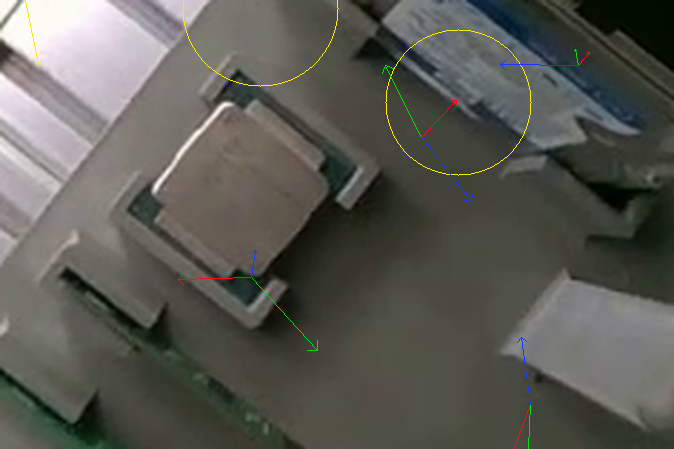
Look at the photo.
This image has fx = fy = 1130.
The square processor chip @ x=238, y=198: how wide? The span of the square processor chip @ x=238, y=198 from edge to edge is 0.044 m.
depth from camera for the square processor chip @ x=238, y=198 The distance from the camera to the square processor chip @ x=238, y=198 is 0.344 m.
